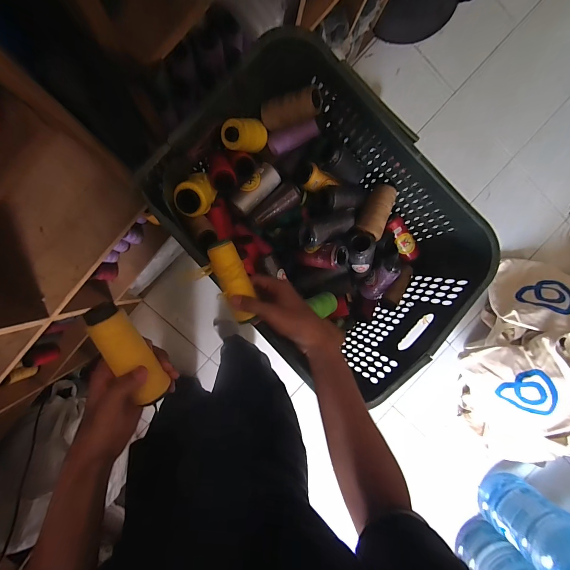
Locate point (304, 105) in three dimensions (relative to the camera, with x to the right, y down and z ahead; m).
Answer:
(0.030, -0.313, 0.539)

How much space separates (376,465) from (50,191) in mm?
736

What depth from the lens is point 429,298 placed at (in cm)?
61.5

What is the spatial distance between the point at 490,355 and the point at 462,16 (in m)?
1.379

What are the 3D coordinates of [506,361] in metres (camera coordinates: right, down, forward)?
(0.844, 0.300, 1.187)

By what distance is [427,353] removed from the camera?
1.715 ft

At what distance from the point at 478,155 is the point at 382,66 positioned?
0.551 m

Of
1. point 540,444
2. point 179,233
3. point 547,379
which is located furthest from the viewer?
point 540,444

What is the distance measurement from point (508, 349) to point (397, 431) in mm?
701

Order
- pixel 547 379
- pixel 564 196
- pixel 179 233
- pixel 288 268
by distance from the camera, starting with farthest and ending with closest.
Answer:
pixel 564 196
pixel 547 379
pixel 288 268
pixel 179 233

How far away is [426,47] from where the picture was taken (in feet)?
4.306

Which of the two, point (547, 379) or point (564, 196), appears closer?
point (547, 379)

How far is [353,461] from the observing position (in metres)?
0.345

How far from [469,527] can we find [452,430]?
1.506 ft

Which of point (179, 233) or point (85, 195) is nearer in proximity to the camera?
point (179, 233)

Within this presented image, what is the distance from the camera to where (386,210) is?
0.603 m

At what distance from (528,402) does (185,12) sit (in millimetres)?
1508

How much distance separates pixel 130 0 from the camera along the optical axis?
31.0 cm

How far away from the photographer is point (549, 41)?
134.7 cm

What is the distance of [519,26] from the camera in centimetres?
130.5

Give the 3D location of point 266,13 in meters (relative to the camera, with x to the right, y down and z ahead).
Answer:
(-0.034, -0.435, 0.498)

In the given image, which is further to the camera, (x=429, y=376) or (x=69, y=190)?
(x=429, y=376)

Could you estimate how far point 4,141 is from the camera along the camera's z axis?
0.277m
